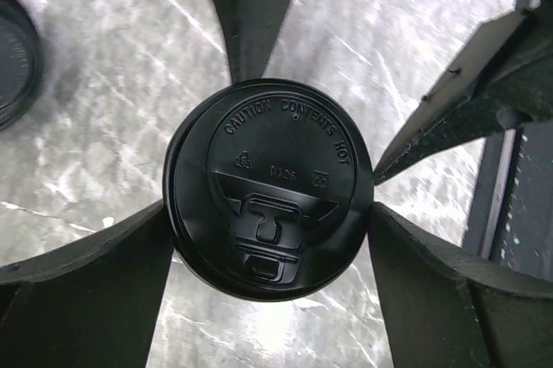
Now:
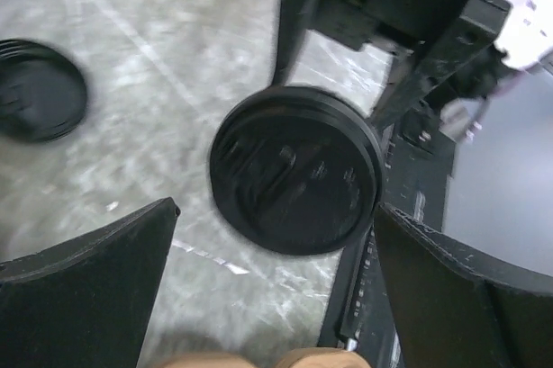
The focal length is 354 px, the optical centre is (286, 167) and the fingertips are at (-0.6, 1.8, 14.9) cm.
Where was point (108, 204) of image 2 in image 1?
[104, 218]
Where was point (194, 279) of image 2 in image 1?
[239, 322]
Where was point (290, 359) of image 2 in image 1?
out of view
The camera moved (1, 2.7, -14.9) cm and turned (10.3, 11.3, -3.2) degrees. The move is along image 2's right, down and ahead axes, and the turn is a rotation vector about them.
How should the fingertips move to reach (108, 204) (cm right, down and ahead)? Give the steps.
Match in image 1: (104, 218)
Lens distortion: small
Without the rotation = (104, 218) rotated by (-10.3, -11.3, 3.2) degrees = (-12, 283)
Parallax in x = -12 - 108 = -120 px
Pixels from centre = -12 - 286 = -298 px
Depth = (focal length × move right - pixels from centre × move ahead) / parallax = (354 × 1 - (-298) × (-14.9)) / (-120) = (354 - 4440.2) / (-120) = -4086.2 / (-120) = 34.1 cm
Right of the camera ≈ -17.4 cm
Down from the camera ≈ 3.6 cm
From the fingertips = (right, down, depth) - fingertips = (-17.4, 3.6, 34.1) - (-0.6, 1.8, 14.9) = (-16.8, 1.8, 19.2) cm
Is that point where the fingertips would close? no
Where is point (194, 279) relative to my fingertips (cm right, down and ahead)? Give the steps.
Match in image 1: (239, 322)
Lens distortion: small
Without the rotation = (239, 322) rotated by (-10.3, -11.3, 3.2) degrees = (143, 411)
Parallax in y = 411 - 279 = 132 px
Pixels from centre = 411 - 167 = 244 px
Depth = (focal length × move down - pixels from centre × move ahead) / parallax = (354 × 2.7 - 244 × (-14.9)) / 132 = (955.8 - (-3635.6)) / 132 = 4591.4 / 132 = 34.8 cm
Right of the camera = (x - centre x) × depth / focal length = (194 - 286) × 34.8 / 354 = -9.0 cm
Down from the camera = (y - centre y) × depth / focal length = (279 - 167) × 34.8 / 354 = 11.0 cm
From the fingertips = (right, down, depth) - fingertips = (-9.0, 11.0, 34.8) - (-0.6, 1.8, 14.9) = (-8.4, 9.2, 19.9) cm
Is that point where the fingertips would close? no
